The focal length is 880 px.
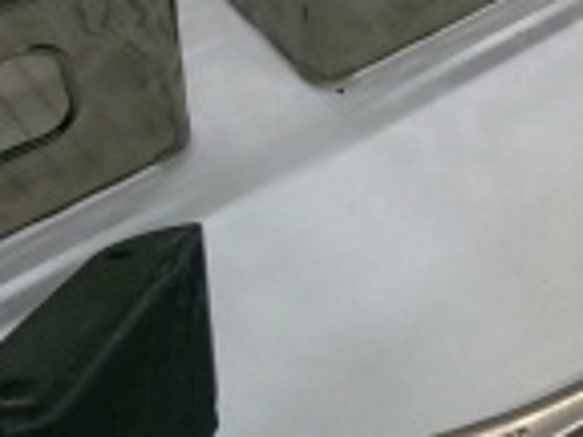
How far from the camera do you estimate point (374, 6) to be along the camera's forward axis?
26.9 centimetres

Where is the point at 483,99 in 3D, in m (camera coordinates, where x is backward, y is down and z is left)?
(-0.286, -0.040, -0.064)

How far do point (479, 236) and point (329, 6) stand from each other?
0.265 feet

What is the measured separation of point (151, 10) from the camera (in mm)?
225

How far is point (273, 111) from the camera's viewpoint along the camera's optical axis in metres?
0.282

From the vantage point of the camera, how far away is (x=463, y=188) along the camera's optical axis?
265 millimetres

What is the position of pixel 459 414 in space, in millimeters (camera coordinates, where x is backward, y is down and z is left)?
(-224, 51, -44)

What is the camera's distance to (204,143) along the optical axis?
0.275 metres

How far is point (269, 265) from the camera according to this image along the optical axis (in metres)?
0.250

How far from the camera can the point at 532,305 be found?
0.241 metres

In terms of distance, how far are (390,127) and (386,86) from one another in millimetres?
17

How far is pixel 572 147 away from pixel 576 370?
3.14 inches

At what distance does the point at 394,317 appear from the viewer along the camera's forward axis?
24.0 centimetres

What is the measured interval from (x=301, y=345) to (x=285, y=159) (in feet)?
0.207

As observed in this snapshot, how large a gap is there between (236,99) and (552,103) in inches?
4.08

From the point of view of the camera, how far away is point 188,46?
0.299 metres

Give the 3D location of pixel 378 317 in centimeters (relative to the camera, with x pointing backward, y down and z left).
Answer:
(-24.0, 2.7, -2.4)
